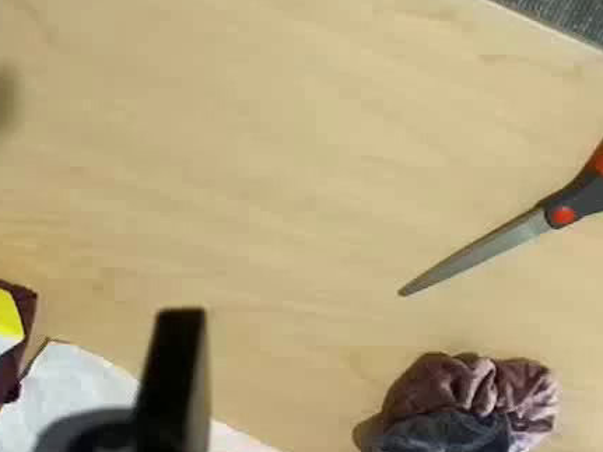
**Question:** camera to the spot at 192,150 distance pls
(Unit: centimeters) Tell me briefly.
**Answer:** The z-distance from the camera to the spot at 192,150 is 54.2 centimeters.

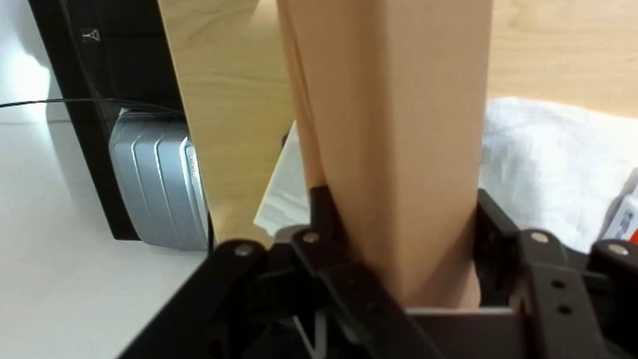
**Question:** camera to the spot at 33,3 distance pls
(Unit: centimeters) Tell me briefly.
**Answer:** The z-distance from the camera to the spot at 33,3 is 107.6 centimeters.

